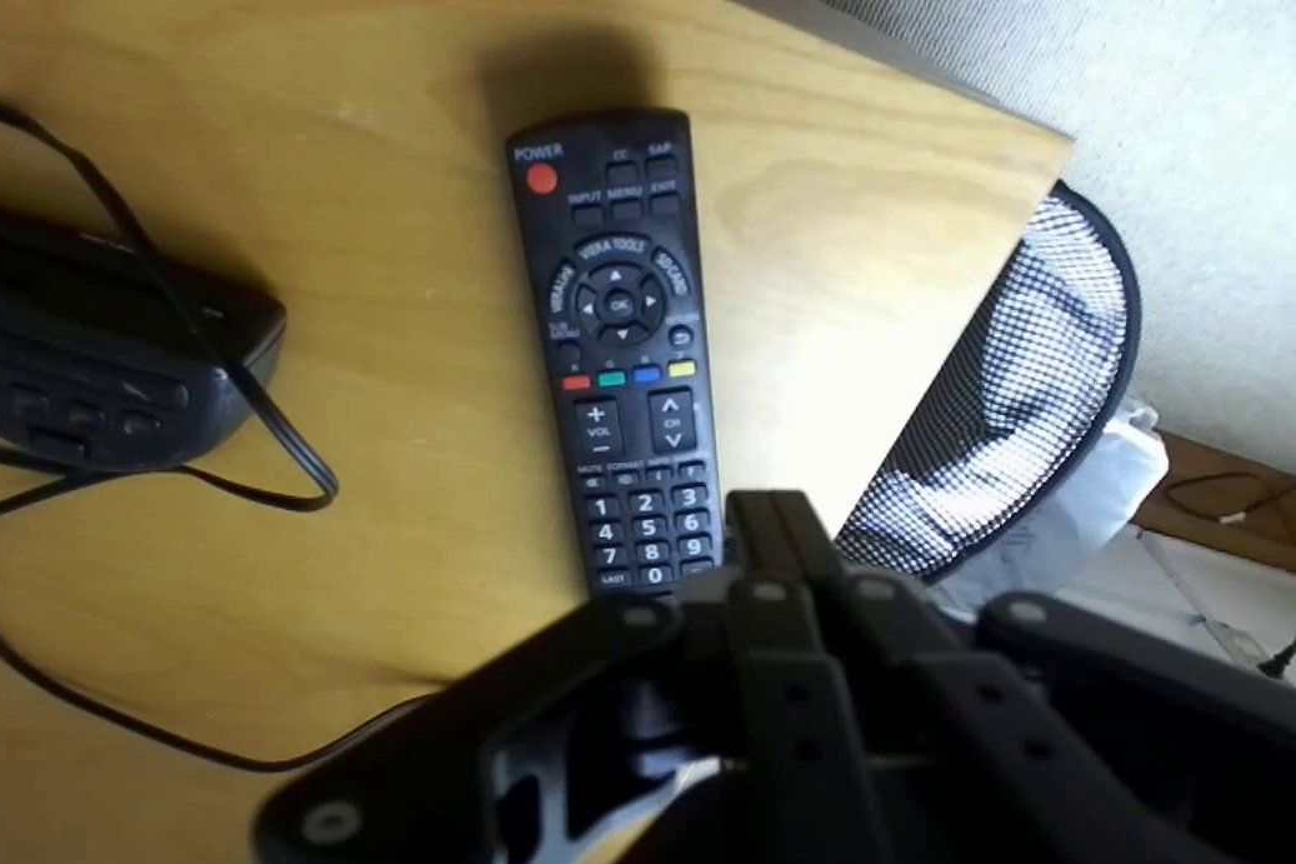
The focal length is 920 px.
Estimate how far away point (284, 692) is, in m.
0.377
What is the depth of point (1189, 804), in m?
0.100
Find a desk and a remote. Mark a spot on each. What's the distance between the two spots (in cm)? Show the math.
Desk: pixel (394, 325), depth ≈ 29.0 cm
Remote: pixel (621, 358), depth ≈ 27.6 cm
Offset in the image plane ≈ 7.2 cm
Depth offset = 29.0 - 27.6 = 1.4 cm
Distance = √(offset in the image plane² + depth offset²) = √(7.2² + 1.4²) = 7.3 cm
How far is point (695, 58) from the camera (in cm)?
25.2
